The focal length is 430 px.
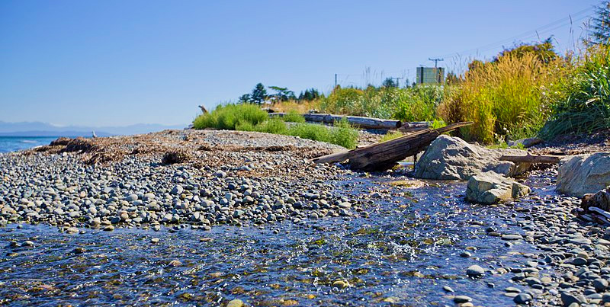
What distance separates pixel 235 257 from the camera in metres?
3.19

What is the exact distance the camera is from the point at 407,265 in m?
2.94

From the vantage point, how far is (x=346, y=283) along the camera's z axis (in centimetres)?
266

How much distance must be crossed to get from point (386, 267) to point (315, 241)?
0.79 metres

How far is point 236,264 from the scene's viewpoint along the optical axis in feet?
9.98

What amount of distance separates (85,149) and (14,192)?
5.17 m

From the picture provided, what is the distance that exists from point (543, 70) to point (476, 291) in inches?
359

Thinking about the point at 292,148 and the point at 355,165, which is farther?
the point at 292,148

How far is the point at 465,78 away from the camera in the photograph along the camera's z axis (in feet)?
37.9

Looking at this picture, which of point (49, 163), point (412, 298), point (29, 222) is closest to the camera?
point (412, 298)

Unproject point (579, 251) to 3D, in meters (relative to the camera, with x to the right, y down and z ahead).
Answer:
(1.87, 0.67, 2.95)

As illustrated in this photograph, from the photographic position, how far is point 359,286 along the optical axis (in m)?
2.63

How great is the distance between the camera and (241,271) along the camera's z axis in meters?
2.91

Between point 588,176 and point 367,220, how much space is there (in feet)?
8.37

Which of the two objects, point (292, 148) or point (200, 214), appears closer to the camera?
point (200, 214)

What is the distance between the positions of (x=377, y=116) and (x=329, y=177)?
9.91 meters

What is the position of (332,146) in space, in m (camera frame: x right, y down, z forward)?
(0.63, -0.15, 9.75)

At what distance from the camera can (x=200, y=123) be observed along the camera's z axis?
669 inches

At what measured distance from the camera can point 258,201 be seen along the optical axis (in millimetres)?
4945

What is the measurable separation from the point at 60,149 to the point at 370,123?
8.81 meters

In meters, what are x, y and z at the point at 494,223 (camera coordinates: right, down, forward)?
(1.71, 0.63, 3.91)

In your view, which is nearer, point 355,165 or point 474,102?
point 355,165

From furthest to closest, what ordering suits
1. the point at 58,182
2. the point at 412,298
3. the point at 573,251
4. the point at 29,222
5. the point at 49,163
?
1. the point at 49,163
2. the point at 58,182
3. the point at 29,222
4. the point at 573,251
5. the point at 412,298
